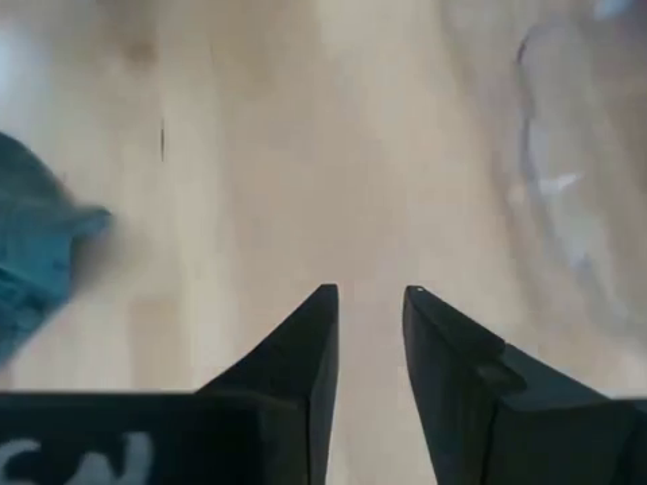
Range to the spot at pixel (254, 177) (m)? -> 0.343m.
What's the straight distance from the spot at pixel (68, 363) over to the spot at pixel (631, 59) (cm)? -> 47.7cm.
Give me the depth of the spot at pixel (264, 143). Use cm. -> 34.8cm.
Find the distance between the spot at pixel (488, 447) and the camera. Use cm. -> 6.2cm.
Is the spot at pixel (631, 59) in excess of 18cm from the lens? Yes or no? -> Yes.
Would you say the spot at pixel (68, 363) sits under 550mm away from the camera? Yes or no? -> Yes.
